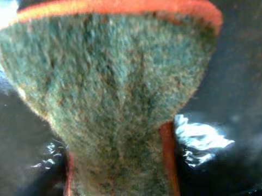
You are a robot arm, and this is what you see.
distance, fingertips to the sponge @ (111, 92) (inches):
2
